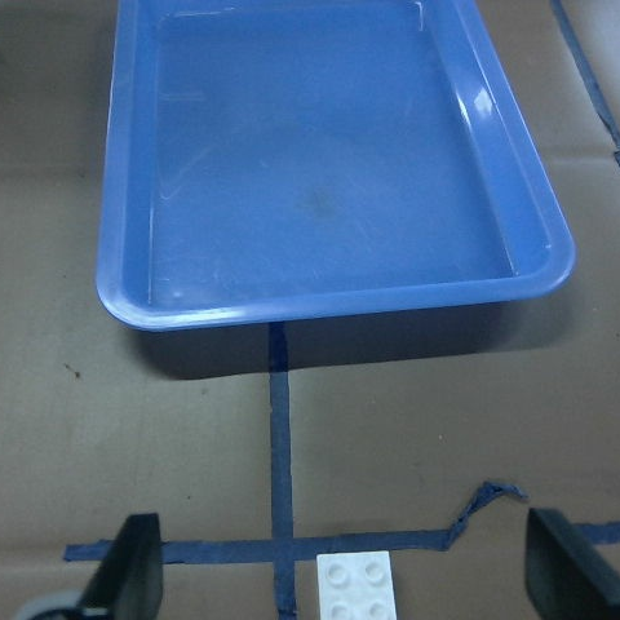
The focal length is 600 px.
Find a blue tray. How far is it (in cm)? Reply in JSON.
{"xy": [317, 158], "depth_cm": 40.7}
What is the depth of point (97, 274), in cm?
32.1
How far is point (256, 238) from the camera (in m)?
0.372
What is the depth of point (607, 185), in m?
0.395
